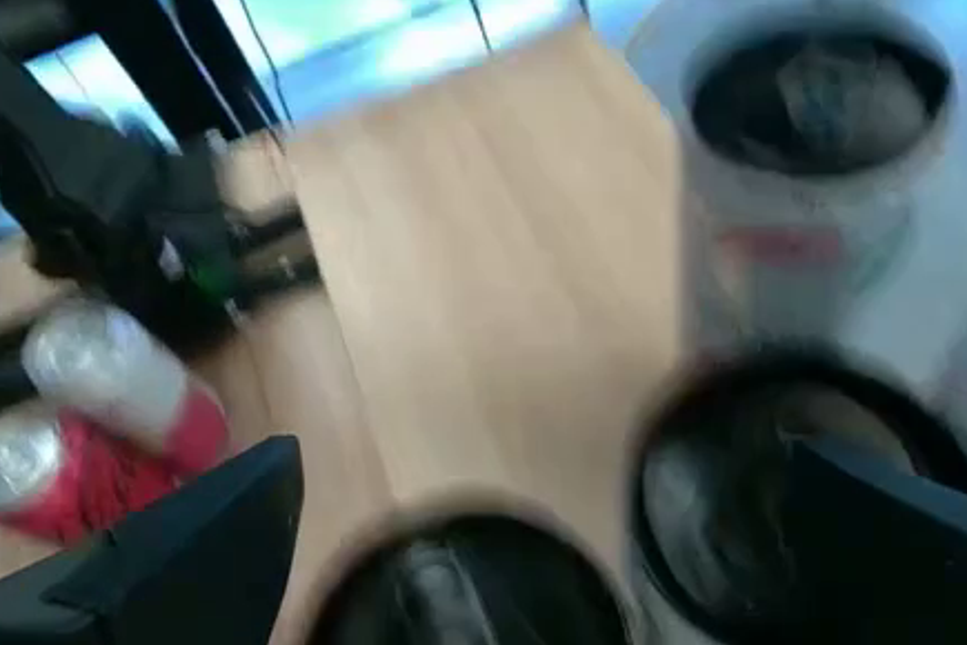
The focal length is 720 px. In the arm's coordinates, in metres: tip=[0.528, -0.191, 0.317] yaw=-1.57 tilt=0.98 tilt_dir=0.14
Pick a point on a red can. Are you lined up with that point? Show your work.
Red can: pixel (61, 479)
Where the gripper would land if it went straight down: (575, 497)
Offset right in the picture ≈ -0.279 m
Offset up in the picture ≈ 0.102 m
Picture right, in the arm's axes = (cos(yaw), sin(yaw)) = (cos(-1.57), sin(-1.57)) = (0.001, -1.000)
Picture up, in the arm's axes = (-sin(yaw), cos(yaw)) = (1.000, 0.001)
Move = offset right × picture right + offset up × picture up = -0.279 × (0.001, -1.000) + 0.102 × (1.000, 0.001) = (0.102, 0.279) m
Target = tip + move = (0.528, -0.191) + (0.102, 0.279) = (0.630, 0.088) m
Distance to move = √(0.102² + 0.279²) = 0.297 m
Lined up (within 0.02 m)? 0.297 ≥ 0.02, so no
